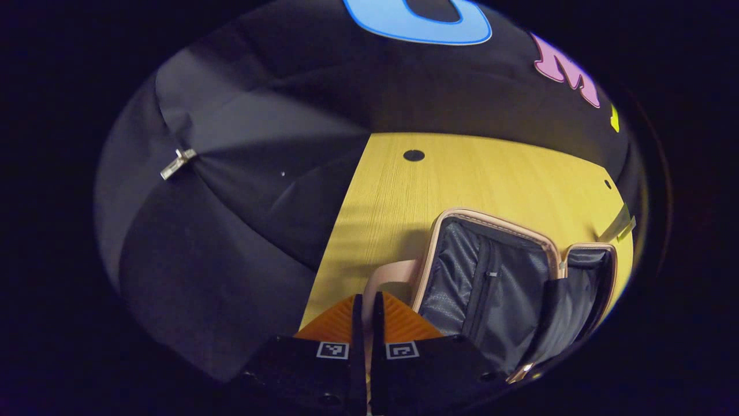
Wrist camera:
Find out if the point at (443, 272) is farther than 380 millimeters from the camera
Return a boolean. false
What's the camera depth reading for the point at (485, 253)? Around 192 millimeters.
How far is the point at (510, 208) from where the picture was taken? Maybe 281 millimeters.
The point at (442, 163): less than 750 millimeters from camera? Return a boolean. true
If I drew a straight line from the point at (510, 208) to the point at (438, 169), how long would it be? About 185 millimeters, straight-line.
